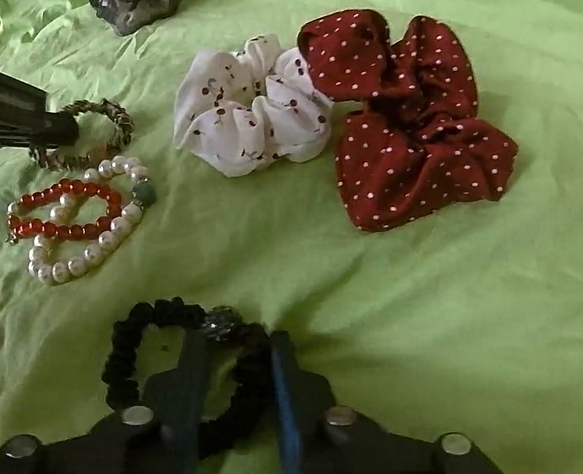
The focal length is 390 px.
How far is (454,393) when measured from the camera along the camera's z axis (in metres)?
0.102

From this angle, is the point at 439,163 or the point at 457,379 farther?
the point at 439,163

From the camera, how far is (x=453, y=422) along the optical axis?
9.6cm

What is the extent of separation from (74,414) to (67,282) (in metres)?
0.064

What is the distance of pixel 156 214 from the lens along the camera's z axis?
0.165 m

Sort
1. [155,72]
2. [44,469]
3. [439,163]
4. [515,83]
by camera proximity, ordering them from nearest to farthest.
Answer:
[44,469] < [439,163] < [515,83] < [155,72]

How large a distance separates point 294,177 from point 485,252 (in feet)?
0.282

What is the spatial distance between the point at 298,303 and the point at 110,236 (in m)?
0.091

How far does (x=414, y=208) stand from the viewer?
0.136 m

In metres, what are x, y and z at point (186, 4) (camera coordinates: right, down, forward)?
(-0.098, -0.241, 0.331)

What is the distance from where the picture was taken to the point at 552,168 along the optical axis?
0.145 metres

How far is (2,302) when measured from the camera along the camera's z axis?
0.142 meters

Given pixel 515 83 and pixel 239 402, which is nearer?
pixel 239 402

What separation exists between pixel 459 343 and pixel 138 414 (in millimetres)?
95

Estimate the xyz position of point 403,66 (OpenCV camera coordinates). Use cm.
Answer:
(4.7, -6.8, 13.9)

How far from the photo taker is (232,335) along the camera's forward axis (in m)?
0.120

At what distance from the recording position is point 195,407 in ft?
0.259

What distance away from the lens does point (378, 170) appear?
131mm

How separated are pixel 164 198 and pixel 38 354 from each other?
0.090 meters

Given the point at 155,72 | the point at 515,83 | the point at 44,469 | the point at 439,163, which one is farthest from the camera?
the point at 155,72

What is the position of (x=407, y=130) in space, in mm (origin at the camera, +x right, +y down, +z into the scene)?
(45, -40, 138)

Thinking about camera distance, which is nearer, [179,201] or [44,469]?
[44,469]

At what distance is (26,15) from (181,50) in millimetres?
347
